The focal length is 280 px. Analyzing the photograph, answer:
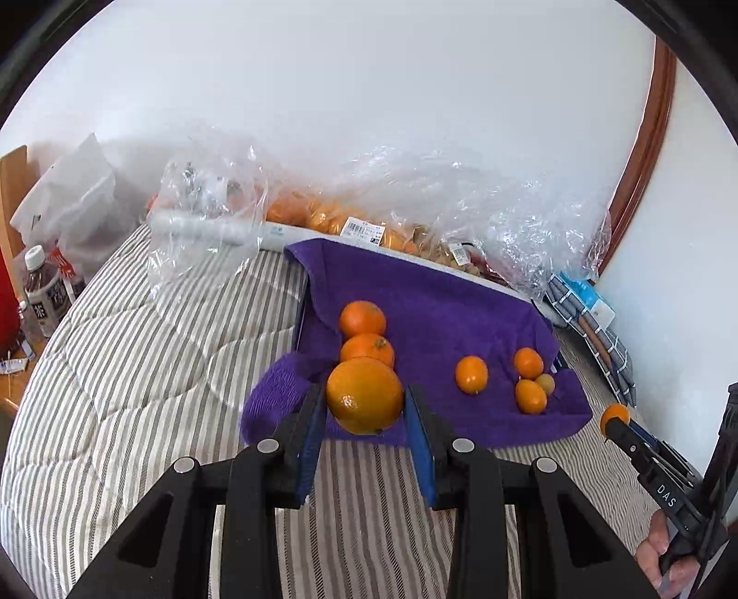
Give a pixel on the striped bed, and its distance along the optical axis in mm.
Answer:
(139,369), 164 mm

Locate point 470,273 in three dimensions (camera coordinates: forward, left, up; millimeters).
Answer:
(419, -166, 72)

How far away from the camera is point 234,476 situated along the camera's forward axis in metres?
0.061

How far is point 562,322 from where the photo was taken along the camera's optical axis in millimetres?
421

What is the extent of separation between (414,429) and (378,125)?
44.4 cm

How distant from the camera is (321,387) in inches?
4.49

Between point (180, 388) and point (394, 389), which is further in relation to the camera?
point (180, 388)

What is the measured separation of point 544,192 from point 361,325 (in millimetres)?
388

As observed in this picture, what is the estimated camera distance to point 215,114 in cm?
31.5

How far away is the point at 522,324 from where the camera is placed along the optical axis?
14.20 inches

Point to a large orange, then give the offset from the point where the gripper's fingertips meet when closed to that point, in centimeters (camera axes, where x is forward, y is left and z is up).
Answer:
(365, 396), offset (-2.4, 0.0, 0.5)

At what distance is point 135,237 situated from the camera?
0.877 feet

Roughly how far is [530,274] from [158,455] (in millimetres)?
510

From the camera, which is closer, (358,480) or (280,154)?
(358,480)

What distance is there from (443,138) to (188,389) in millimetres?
493

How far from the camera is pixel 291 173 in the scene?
1.307ft

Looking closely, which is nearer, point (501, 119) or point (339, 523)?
point (339, 523)

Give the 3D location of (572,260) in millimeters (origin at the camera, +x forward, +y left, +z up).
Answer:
(351, -326, 92)

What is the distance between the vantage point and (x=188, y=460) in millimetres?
66
